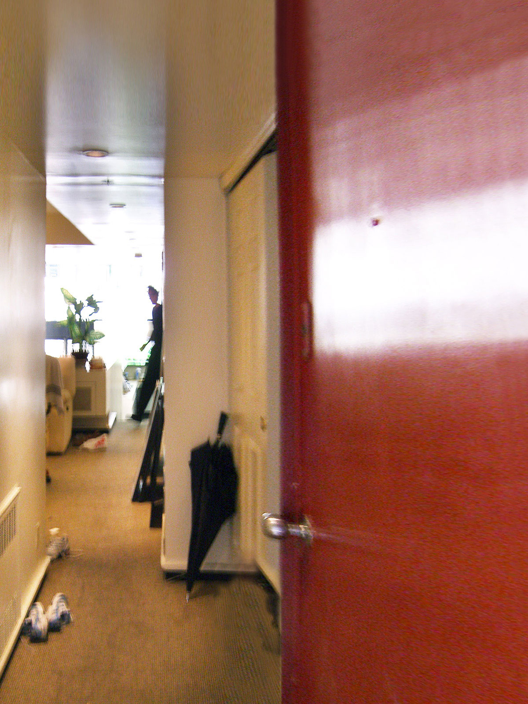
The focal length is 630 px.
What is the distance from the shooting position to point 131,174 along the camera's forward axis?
3.57 metres

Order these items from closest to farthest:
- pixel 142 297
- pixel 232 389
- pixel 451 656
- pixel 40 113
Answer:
pixel 451 656
pixel 40 113
pixel 232 389
pixel 142 297

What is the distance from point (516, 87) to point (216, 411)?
321cm

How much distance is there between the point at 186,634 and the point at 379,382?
2.66m

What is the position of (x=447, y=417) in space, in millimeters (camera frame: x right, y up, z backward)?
(166, -59, -569)

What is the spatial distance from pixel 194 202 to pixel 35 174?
0.85 m

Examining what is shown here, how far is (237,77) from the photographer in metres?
1.97

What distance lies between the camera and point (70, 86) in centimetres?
207

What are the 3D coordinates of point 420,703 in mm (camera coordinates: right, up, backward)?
(155, -347, -623)

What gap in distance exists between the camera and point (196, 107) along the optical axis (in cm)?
227

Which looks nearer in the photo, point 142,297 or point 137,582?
point 137,582

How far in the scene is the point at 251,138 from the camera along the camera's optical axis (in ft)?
8.87

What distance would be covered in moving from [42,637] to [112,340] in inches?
322

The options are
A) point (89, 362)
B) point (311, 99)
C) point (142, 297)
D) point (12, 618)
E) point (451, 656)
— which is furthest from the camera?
point (142, 297)

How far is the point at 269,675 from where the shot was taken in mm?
2664

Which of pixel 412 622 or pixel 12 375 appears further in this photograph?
pixel 12 375

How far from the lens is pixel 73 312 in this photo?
759 cm

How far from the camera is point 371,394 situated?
2.42 feet

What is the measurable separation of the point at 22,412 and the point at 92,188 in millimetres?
1657

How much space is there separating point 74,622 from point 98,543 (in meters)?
1.02

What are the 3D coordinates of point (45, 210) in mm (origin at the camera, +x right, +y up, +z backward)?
(-1276, 827, -3678)

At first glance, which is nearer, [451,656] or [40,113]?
[451,656]

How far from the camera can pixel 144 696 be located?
2492mm
